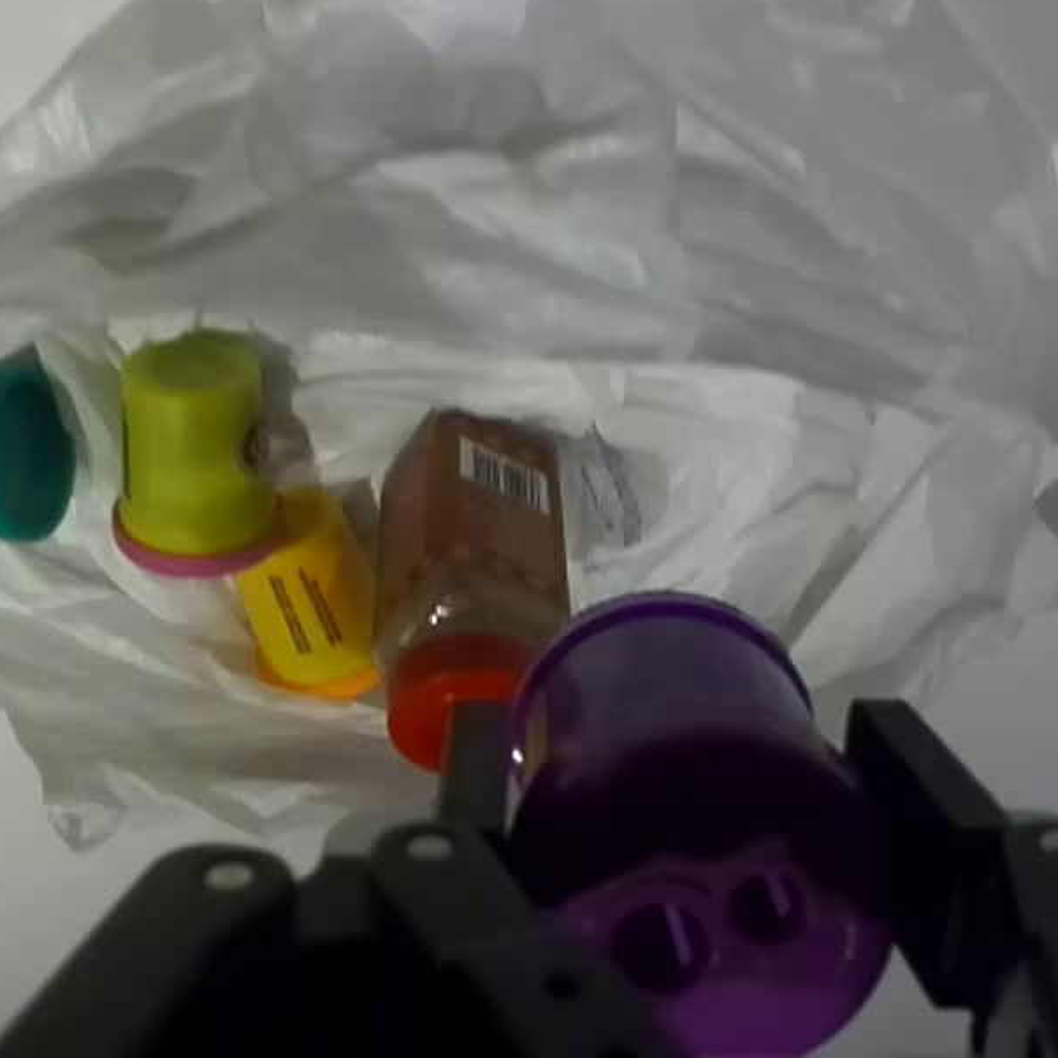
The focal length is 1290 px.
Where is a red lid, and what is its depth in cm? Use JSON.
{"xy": [461, 666], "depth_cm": 32.2}
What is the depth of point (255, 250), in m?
0.281
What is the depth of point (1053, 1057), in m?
0.092
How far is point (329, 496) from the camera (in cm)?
39.8
